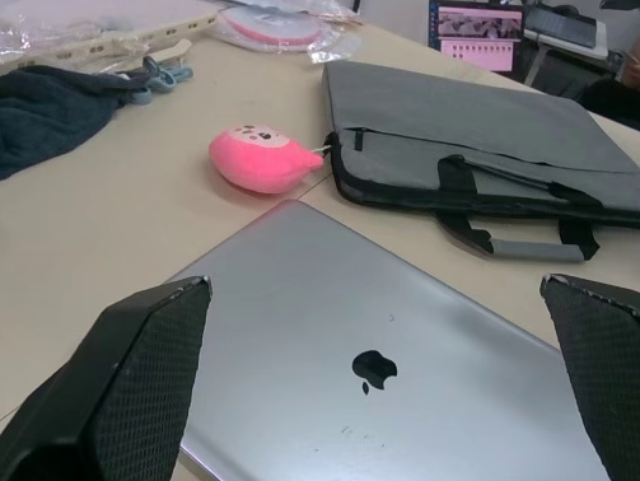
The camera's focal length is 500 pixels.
For this photo, is the point at (286, 356) or the point at (206, 300) closer to the camera?
Closer: the point at (206, 300)

Compute the depth of the point at (265, 465) in camera coordinates. A rough figure will do.
Maybe 11 inches.

Which is farther out, the point at (304, 475) or the point at (234, 69)?
It would be the point at (234, 69).

For this image, determine the depth of the point at (211, 209). A rough figure will do.
It's 18 inches away.

Distance, the point at (206, 300) to the point at (211, 209)? A rough figure will do.
About 14 inches apart.

What is the distance between the camera and the point at (452, 255)? A rough figure will do.
18 inches.

